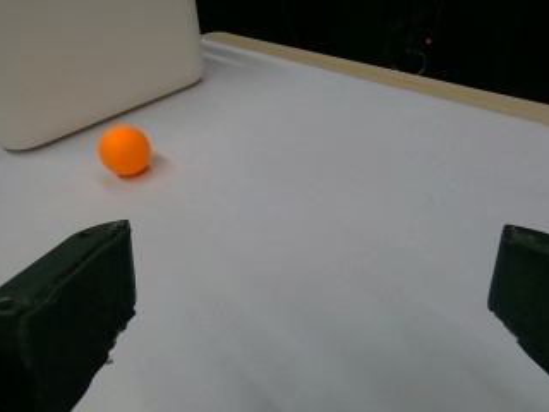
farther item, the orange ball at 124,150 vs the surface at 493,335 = The orange ball at 124,150
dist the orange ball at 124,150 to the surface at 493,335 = 0.271 metres
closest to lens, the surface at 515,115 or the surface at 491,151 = The surface at 491,151
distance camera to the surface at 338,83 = 0.428 metres
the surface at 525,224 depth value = 0.234 metres
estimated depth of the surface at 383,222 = 0.246 metres
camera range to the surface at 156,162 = 0.326 metres
